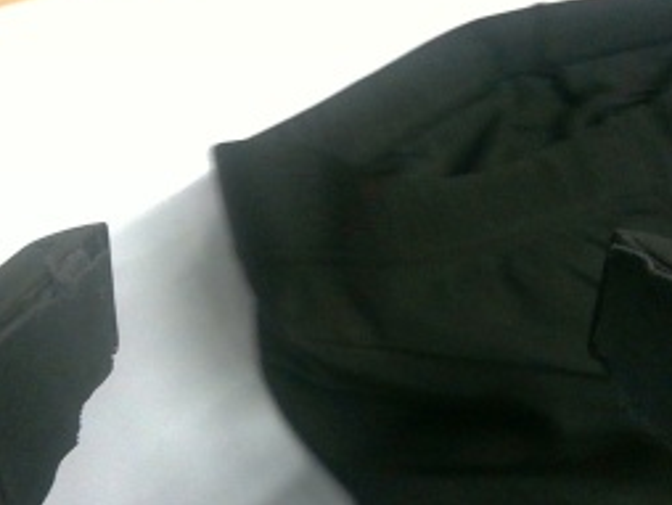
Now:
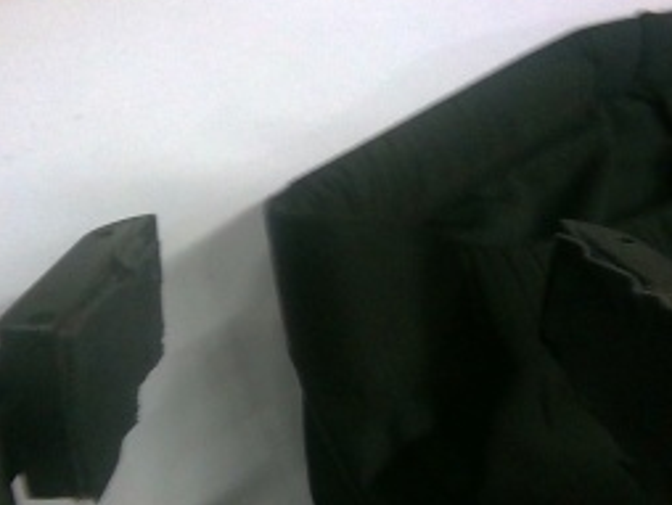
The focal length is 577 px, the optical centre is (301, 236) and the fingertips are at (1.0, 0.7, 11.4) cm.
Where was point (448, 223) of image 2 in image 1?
[373, 172]
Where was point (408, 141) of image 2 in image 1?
[337, 111]
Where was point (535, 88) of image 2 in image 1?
[438, 66]
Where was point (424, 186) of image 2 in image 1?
[353, 145]
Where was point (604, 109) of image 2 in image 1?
[510, 85]
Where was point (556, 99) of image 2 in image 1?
[457, 74]
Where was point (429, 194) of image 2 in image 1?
[357, 151]
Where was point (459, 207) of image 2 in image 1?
[381, 161]
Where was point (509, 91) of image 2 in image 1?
[416, 68]
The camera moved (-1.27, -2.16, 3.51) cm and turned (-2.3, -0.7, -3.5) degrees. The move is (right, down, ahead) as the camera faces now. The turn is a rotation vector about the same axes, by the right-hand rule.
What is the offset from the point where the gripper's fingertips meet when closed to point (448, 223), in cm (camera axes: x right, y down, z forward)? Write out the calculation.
Same point in image 1: (373, 172)
Lens distortion: small
Without the rotation = (373, 172) rotated by (2.3, 0.7, 3.5) degrees = (385, 153)
Parallax in y = 153 - 223 = -70 px
Pixels from centre = 153 - 236 = -83 px
Depth = (focal length * move down - pixels from centre * move ahead) / parallax = (577 * (-2.16) - (-83) * 3.51) / (-70) = (-1246.32 - (-291.33)) / (-70) = -954.99 / (-70) = 13.6 cm
Right of the camera = (x - centre x) * depth / focal length = (448 - 301) * 13.6 / 577 = 3.5 cm
Down from the camera = (y - centre y) * depth / focal length = (223 - 236) * 13.6 / 577 = -0.3 cm
From the fingertips = (right, down, depth) - fingertips = (3.5, -0.3, 13.6) - (1.0, 0.7, 11.4) = (2.5, -1.0, 2.2) cm
Would the fingertips close on that exact spot? no
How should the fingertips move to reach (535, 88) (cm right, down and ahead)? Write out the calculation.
Same point in image 1: (438, 66)
Lens distortion: small
Without the rotation = (438, 66) rotated by (2.3, 0.7, 3.5) degrees = (458, 49)
Parallax in x = 458 - 535 = -77 px
Pixels from centre = 458 - 301 = 157 px
Depth = (focal length * move right - pixels from centre * move ahead) / parallax = (577 * (-1.27) - 157 * 3.51) / (-77) = (-732.79 - 551.07) / (-77) = -1283.86 / (-77) = 16.7 cm
Right of the camera = (x - centre x) * depth / focal length = (535 - 301) * 16.7 / 577 = 6.8 cm
Down from the camera = (y - centre y) * depth / focal length = (88 - 236) * 16.7 / 577 = -4.3 cm
From the fingertips = (right, down, depth) - fingertips = (6.8, -4.3, 16.7) - (1.0, 0.7, 11.4) = (5.8, -5.0, 5.3) cm
Would the fingertips close on that exact spot? no
